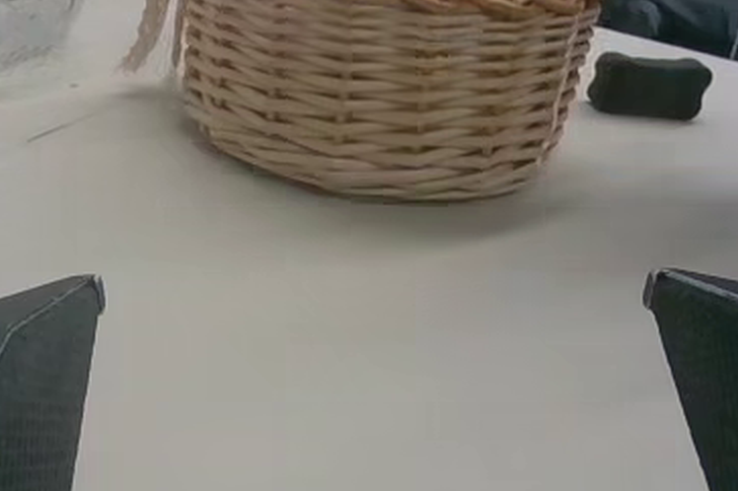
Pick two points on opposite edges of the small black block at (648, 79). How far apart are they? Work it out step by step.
Physical span ~ 3.9 cm
Opposite edges: (646, 119), (650, 58)
Span in the image = sqrt((650 - 646)**2 + (119 - 58)**2) = 61 px
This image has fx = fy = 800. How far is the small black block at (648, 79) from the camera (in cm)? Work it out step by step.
Depth = focal length * physical span / span in the image = 800 * 3.9 / 61 = 51.1 cm
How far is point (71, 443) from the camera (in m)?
0.090
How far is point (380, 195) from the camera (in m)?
0.355
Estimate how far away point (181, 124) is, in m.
0.402
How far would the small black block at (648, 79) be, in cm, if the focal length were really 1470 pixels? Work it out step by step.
Depth = focal length * physical span / span in the image = 1470 * 3.9 / 61 = 94.0 cm
